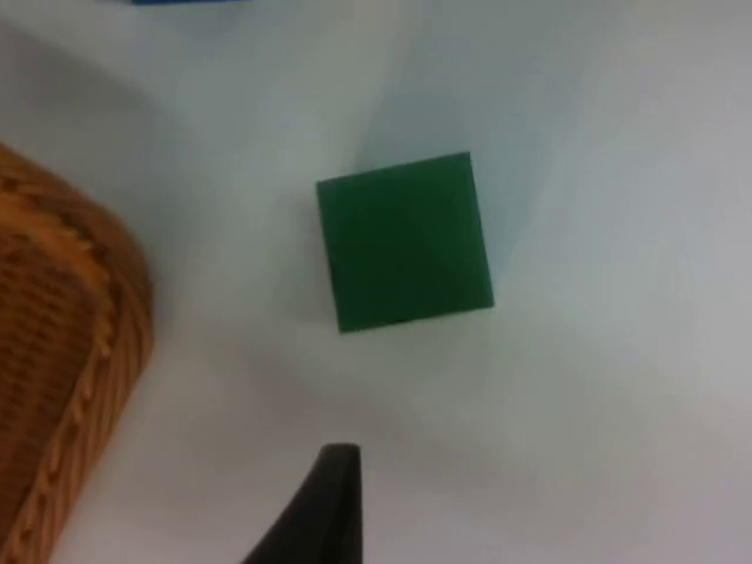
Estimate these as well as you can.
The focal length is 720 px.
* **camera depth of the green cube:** 22.4 cm
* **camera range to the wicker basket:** 21.7 cm
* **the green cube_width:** 4.8 cm
